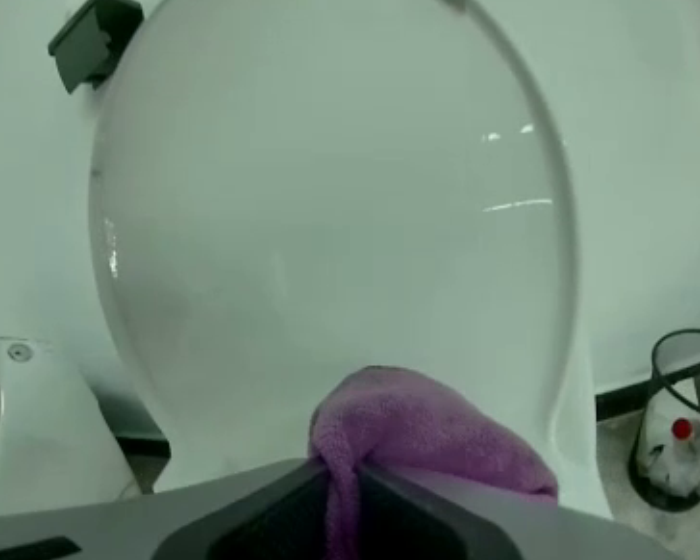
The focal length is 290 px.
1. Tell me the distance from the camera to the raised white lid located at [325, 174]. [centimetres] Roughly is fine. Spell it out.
seventeen centimetres
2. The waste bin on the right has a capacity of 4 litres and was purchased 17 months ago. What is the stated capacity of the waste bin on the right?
4 litres
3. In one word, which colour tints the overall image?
Green
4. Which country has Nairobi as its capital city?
Kenya
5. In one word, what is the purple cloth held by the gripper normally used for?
Cleaning
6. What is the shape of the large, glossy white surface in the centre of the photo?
It has a rounded, oval shape.
